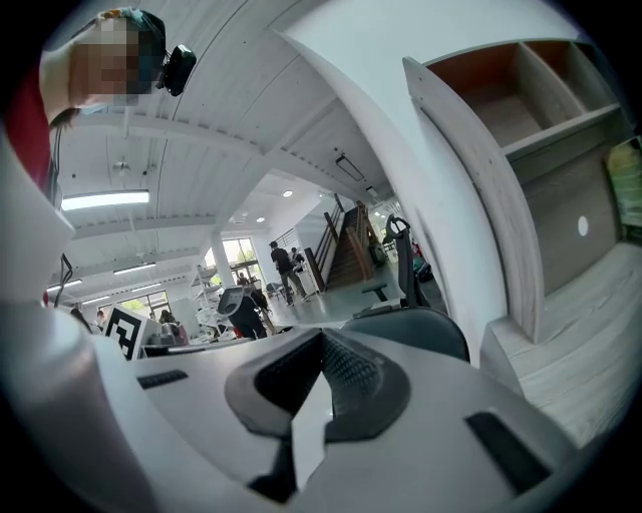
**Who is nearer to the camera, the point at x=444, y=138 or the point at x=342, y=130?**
The point at x=444, y=138.

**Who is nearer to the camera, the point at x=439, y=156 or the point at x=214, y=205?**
The point at x=439, y=156.

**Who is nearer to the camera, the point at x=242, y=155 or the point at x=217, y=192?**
The point at x=242, y=155.

